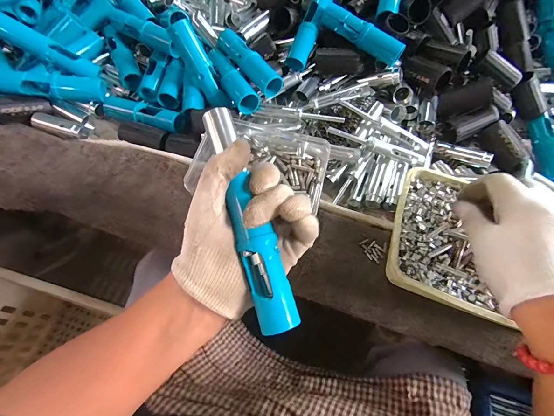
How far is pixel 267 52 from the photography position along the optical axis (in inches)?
16.51

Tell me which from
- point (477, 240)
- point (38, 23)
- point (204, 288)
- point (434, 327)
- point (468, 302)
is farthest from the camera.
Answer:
point (38, 23)

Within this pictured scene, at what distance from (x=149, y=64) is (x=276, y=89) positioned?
0.192 m

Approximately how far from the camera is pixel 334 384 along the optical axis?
0.428 m

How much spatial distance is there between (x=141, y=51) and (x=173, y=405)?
49.8cm

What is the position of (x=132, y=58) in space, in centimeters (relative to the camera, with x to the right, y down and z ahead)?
(-21.9, -22.6, 43.6)

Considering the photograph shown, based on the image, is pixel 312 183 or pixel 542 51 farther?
pixel 542 51

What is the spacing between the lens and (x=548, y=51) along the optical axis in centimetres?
46.4

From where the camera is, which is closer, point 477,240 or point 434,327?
point 477,240

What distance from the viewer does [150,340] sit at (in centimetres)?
21.2

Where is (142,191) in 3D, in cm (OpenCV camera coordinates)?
(-16.7, -2.1, 35.9)

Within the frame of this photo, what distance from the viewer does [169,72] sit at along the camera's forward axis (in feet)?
1.354

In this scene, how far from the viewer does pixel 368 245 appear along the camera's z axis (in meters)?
0.332

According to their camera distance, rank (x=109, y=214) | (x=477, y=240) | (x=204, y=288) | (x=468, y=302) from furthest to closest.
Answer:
1. (x=109, y=214)
2. (x=468, y=302)
3. (x=477, y=240)
4. (x=204, y=288)

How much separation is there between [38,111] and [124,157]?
0.506 feet

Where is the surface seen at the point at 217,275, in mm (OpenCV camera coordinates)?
(-42, 48, 206)

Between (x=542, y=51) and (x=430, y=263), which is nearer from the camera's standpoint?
(x=430, y=263)

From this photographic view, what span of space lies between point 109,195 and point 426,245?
0.371m

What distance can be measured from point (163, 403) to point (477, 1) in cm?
70.5

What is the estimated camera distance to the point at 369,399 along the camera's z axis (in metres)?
0.404

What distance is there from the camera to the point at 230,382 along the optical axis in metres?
0.430

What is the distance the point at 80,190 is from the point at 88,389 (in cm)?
23.7

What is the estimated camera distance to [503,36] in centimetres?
45.8
